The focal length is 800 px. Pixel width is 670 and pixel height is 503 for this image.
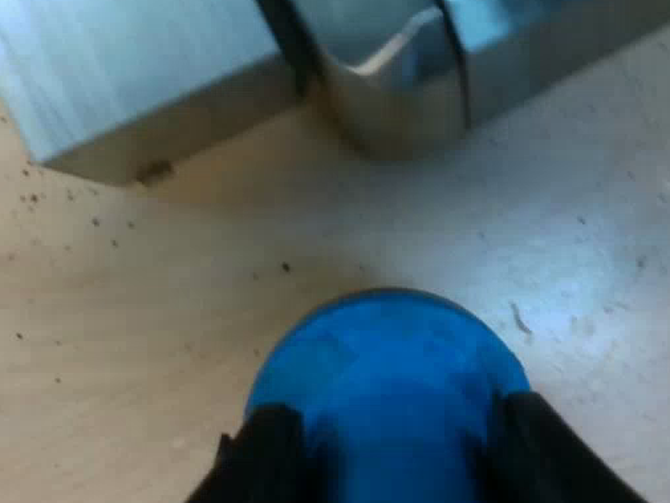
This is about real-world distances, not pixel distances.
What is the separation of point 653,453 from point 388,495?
133 mm

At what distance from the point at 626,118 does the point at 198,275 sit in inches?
4.52

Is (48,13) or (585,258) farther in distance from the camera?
(585,258)

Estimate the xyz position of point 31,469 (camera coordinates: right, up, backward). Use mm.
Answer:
(-76, -55, -205)

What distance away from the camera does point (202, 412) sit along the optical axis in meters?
0.204

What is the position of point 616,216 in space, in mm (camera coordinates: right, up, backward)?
(71, 9, -202)

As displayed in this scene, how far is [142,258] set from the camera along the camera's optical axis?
20.5cm

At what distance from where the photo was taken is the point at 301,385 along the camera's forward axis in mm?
124

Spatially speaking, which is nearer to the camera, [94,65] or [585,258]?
[94,65]

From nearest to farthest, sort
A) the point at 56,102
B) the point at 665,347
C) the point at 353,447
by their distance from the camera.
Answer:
the point at 353,447
the point at 56,102
the point at 665,347

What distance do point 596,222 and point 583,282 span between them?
0.015 m

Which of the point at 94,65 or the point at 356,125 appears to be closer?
the point at 94,65

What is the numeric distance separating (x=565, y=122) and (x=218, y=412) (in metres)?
0.114

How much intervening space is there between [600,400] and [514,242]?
0.046 m

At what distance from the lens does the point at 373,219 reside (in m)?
0.204

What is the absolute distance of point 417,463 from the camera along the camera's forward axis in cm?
9.8

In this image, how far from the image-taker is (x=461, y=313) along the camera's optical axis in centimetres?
13.2

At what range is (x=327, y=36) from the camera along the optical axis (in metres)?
0.153

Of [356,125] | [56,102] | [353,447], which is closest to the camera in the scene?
[353,447]

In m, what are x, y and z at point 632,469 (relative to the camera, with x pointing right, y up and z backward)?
(0.076, -0.056, -0.201)

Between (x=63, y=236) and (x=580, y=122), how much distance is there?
0.133m

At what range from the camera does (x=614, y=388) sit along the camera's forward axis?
7.94 inches

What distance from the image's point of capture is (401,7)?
14.9cm
